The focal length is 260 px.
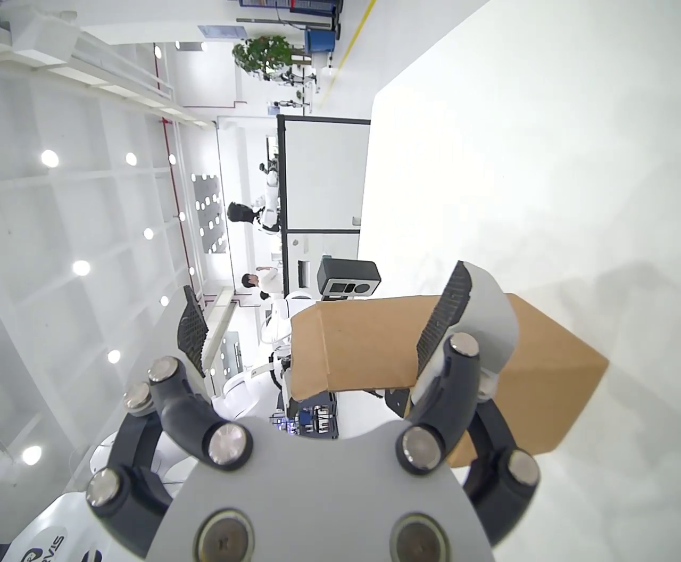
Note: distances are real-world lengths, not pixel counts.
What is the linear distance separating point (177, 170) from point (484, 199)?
23.307 feet

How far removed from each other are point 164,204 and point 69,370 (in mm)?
3533

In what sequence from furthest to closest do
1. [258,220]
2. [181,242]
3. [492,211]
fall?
1. [181,242]
2. [258,220]
3. [492,211]

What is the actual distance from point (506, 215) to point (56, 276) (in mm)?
4683

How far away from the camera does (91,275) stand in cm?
366.3

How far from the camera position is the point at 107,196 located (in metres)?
4.01

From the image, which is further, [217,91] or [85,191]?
[217,91]

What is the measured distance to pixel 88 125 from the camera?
3.64 m

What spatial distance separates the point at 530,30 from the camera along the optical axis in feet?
0.56

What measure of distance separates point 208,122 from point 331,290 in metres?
7.05

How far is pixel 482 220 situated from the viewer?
0.24 meters

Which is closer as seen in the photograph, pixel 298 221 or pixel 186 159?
pixel 298 221

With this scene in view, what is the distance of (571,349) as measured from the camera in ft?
0.47

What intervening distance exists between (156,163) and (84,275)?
2.85 meters

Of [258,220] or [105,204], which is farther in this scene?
[105,204]

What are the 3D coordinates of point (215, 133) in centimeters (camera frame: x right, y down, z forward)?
(-263.8, -320.4, 595.4)

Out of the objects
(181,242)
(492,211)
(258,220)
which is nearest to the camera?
(492,211)

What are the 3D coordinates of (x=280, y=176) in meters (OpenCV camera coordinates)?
(-0.159, -0.313, 0.861)

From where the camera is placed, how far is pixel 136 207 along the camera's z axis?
181.77 inches

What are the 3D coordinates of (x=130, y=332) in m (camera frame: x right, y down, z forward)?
(-3.355, 1.077, 4.282)

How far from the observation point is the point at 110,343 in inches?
153.05

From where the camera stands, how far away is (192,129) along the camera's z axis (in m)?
5.95

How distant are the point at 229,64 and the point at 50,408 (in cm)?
690.7
